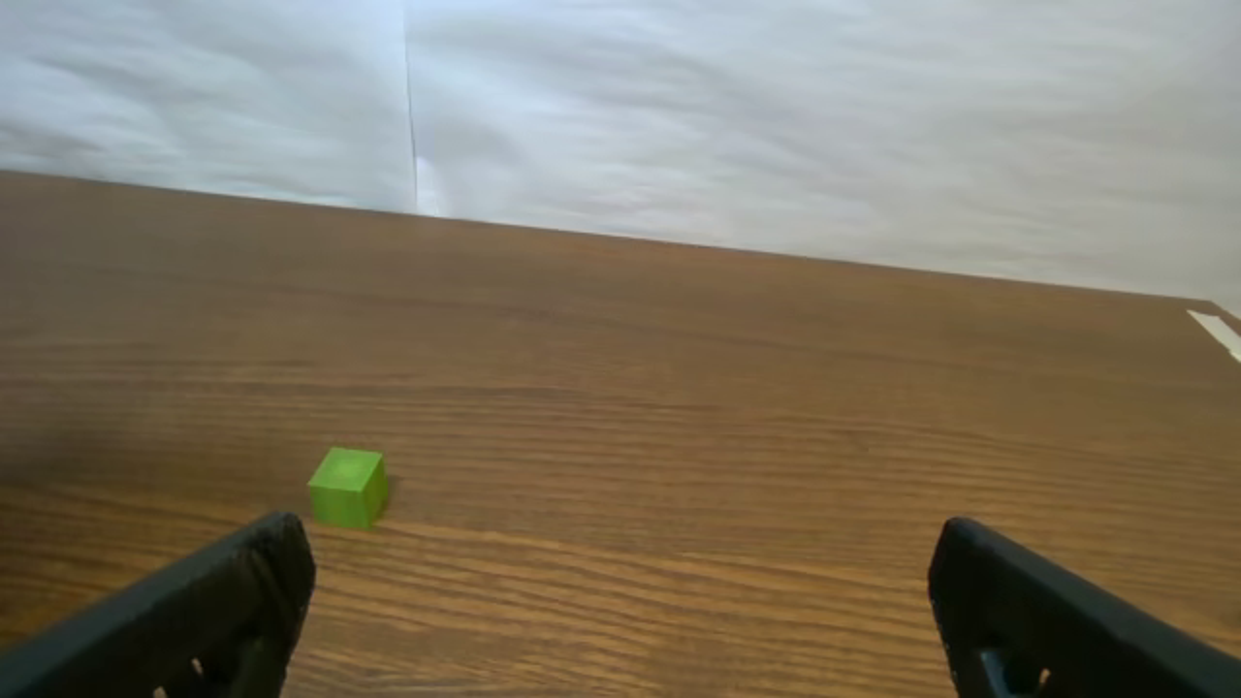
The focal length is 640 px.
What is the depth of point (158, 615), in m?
0.068
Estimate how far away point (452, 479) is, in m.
0.336
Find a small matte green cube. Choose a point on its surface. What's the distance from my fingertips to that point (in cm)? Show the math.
Where the fingertips would meet: at (624, 544), depth: about 9.8 cm
Small matte green cube: at (346, 483), depth: about 29.4 cm
Ahead = object depth - fingertip depth = 29.4 - 9.8 = 19.6 cm
Right of the fingertips: about -12.9 cm
Down from the fingertips: about 3.1 cm
Total distance = sqrt(ahead^2 + right^2 + down^2) = sqrt(19.6^2 + (-12.9)^2 + 3.1^2) = 23.7 cm
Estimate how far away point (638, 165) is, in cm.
58.7
